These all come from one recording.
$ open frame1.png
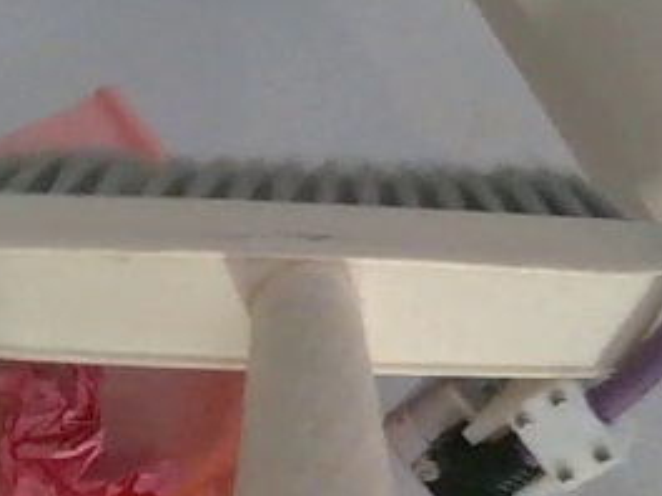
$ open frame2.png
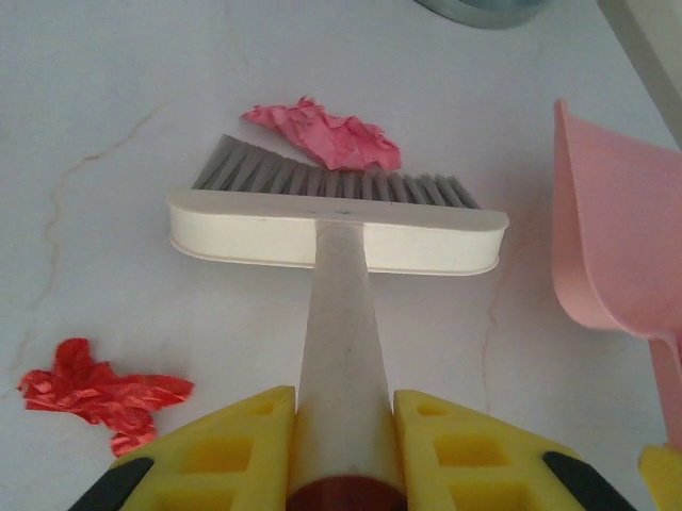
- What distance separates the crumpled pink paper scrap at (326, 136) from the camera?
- 25.0 cm
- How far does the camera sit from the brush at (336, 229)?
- 16.7 cm
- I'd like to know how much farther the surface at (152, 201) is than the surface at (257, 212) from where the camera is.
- 5.3 cm
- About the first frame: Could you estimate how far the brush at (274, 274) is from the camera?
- 17.6 cm
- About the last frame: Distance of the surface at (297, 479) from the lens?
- 7.1 cm
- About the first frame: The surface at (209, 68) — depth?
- 37.5 cm
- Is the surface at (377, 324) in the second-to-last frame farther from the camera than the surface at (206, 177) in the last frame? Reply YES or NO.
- NO
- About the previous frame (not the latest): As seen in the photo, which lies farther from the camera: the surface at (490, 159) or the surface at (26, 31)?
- the surface at (490, 159)
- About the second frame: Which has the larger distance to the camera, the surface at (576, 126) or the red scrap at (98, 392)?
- the surface at (576, 126)
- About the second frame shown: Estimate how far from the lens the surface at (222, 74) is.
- 25.2 cm
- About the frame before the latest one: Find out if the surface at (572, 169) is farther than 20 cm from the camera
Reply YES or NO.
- YES
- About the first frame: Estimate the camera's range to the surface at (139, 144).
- 33.8 cm
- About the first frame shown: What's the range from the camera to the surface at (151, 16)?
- 36.5 cm
